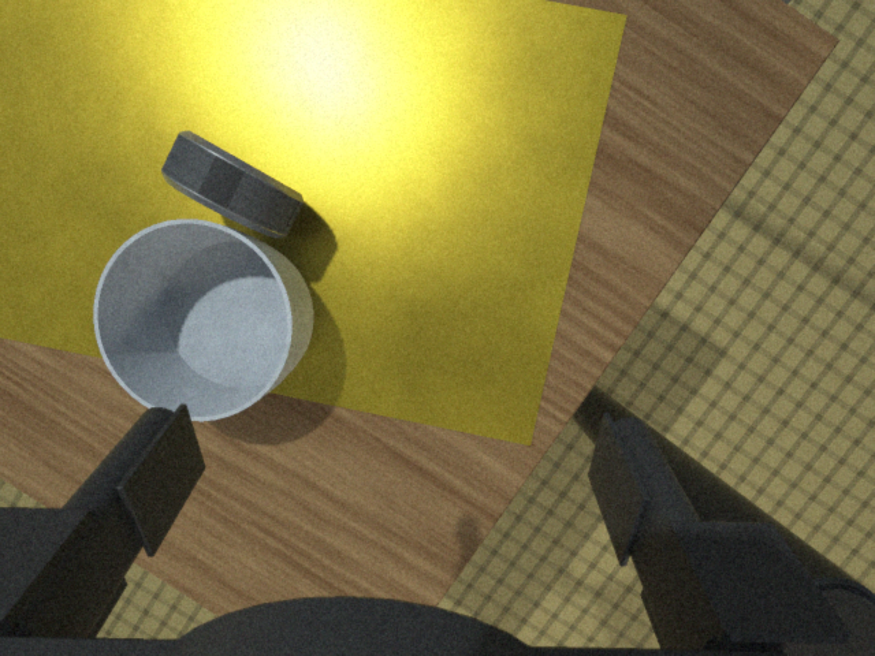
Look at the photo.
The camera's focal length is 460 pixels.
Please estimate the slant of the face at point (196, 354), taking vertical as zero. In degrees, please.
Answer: 90
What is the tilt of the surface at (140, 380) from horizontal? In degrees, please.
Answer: 87
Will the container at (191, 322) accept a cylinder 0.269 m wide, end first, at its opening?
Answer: No
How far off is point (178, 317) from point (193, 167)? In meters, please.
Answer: 0.141
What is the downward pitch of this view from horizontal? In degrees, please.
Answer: 84
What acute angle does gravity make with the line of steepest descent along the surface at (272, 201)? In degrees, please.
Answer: 31
